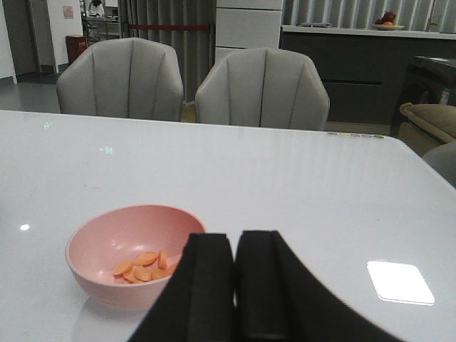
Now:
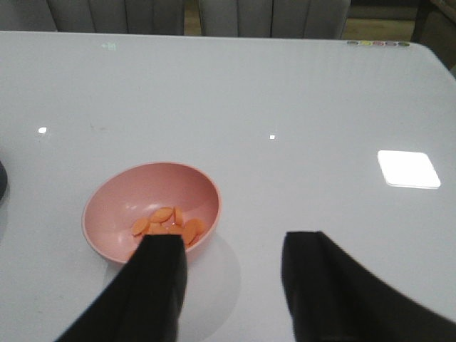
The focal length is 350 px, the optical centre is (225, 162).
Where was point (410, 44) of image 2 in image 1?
[384, 137]
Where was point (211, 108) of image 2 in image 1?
[201, 175]
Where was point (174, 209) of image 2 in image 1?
[160, 253]
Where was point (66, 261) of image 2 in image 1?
[40, 298]
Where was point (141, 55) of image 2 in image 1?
[140, 133]
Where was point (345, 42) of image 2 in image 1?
[326, 133]
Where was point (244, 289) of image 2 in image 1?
hidden
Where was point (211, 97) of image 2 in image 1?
[203, 166]
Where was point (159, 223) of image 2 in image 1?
[143, 266]
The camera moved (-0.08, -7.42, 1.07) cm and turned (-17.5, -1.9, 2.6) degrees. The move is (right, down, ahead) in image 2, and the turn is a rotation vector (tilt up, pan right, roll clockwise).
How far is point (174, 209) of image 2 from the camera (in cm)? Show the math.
Same point in image 1: (160, 253)
Lens distortion: small
Without the rotation = (160, 253) rotated by (17.5, 1.9, -2.6) degrees = (176, 146)
Shift in y = 146 - 209 = -63 px
Pixels from centre = 146 - 162 = -16 px
Depth = (focal length * move down - pixels from centre * move ahead) / shift = (350 * (-7.42) - (-16) * 1.07) / (-63) = (-2597 - (-17.12)) / (-63) = -2579.88 / (-63) = 41.0 cm
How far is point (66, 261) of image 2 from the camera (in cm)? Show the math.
Same point in image 1: (40, 298)
Lens distortion: small
Without the rotation = (40, 298) rotated by (17.5, 1.9, -2.6) degrees = (70, 191)
Shift in y = 191 - 261 = -70 px
Pixels from centre = 191 - 162 = 29 px
Depth = (focal length * move down - pixels from centre * move ahead) / shift = (350 * (-7.42) - 29 * 1.07) / (-70) = (-2597 - 31.03) / (-70) = -2628.03 / (-70) = 37.5 cm
